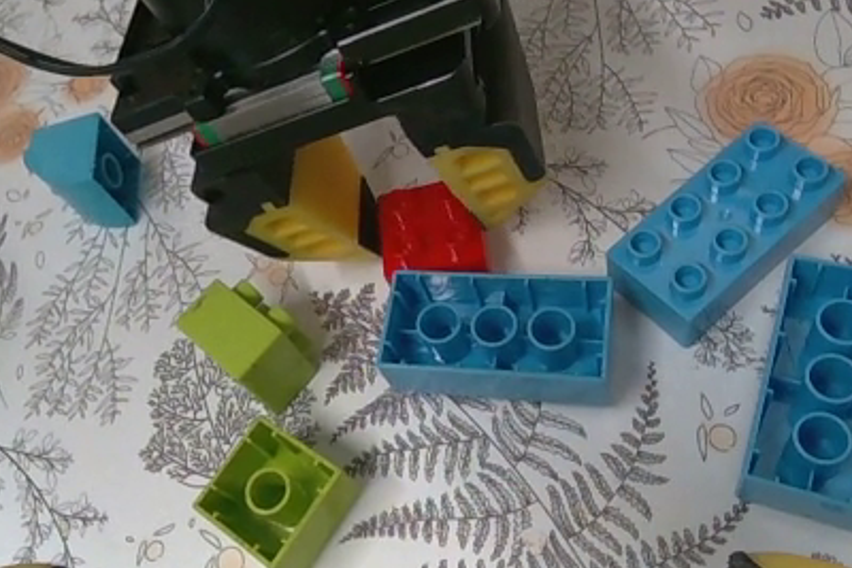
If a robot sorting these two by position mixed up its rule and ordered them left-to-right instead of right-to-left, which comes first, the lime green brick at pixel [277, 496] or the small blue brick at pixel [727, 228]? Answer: the lime green brick
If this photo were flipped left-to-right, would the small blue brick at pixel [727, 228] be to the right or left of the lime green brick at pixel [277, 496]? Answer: left
